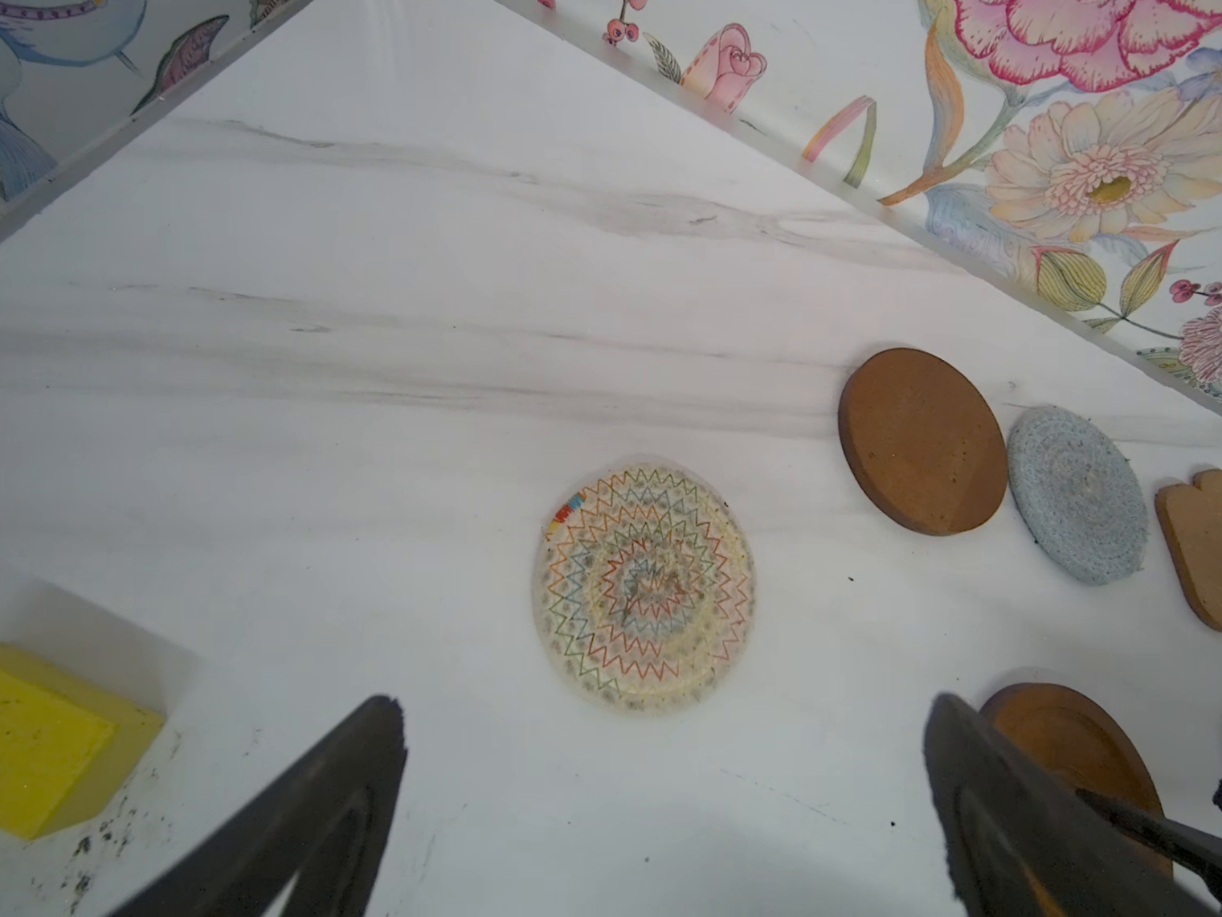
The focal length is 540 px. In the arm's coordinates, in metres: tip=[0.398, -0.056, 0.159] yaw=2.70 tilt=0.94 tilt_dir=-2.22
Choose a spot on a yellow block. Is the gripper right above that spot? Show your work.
Yellow block: pixel (22, 744)
Spot straight below the gripper: (566, 710)
Gap right in the picture ≈ -0.161 m
Gap up in the picture ≈ -0.008 m
Picture right, in the arm's axes = (cos(yaw), sin(yaw)) = (cos(2.70), sin(2.70)) = (-0.904, 0.427)
Picture up, in the arm's axes = (-sin(yaw), cos(yaw)) = (-0.427, -0.904)
Move = gap right * picture right + gap up * picture up = -0.161 * (-0.904, 0.427) + (-0.008) * (-0.427, -0.904) = (0.149, -0.062) m
New position = tip + move = (0.398, -0.056) + (0.149, -0.062) = (0.547, -0.118) m
Distance to move = sqrt(0.149^2 + (-0.062)^2) = 0.161 m
Lined up (within 0.02 m)? 0.161 >= 0.02, so no
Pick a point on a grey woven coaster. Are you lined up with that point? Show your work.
Grey woven coaster: pixel (1076, 493)
Spot straight below the gripper: (566, 710)
Gap right in the picture ≈ 0.306 m
Gap up in the picture ≈ 0.111 m
Picture right, in the arm's axes = (cos(yaw), sin(yaw)) = (cos(2.70), sin(2.70)) = (-0.904, 0.427)
Picture up, in the arm's axes = (-sin(yaw), cos(yaw)) = (-0.427, -0.904)
Move = gap right * picture right + gap up * picture up = 0.306 * (-0.904, 0.427) + 0.111 * (-0.427, -0.904) = (-0.324, 0.030) m
New position = tip + move = (0.398, -0.056) + (-0.324, 0.030) = (0.074, -0.026) m
Distance to move = sqrt((-0.324)^2 + 0.030^2) = 0.325 m
Lined up (within 0.02 m)? 0.325 >= 0.02, so no
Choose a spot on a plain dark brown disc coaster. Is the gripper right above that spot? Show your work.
Plain dark brown disc coaster: pixel (921, 436)
Spot straight below the gripper: (566, 710)
Gap right in the picture ≈ 0.192 m
Gap up in the picture ≈ 0.132 m
Picture right, in the arm's axes = (cos(yaw), sin(yaw)) = (cos(2.70), sin(2.70)) = (-0.904, 0.427)
Picture up, in the arm's axes = (-sin(yaw), cos(yaw)) = (-0.427, -0.904)
Move = gap right * picture right + gap up * picture up = 0.192 * (-0.904, 0.427) + 0.132 * (-0.427, -0.904) = (-0.230, -0.037) m
New position = tip + move = (0.398, -0.056) + (-0.230, -0.037) = (0.168, -0.093) m
Distance to move = sqrt((-0.230)^2 + (-0.037)^2) = 0.233 m
Lined up (within 0.02 m)? 0.233 >= 0.02, so no
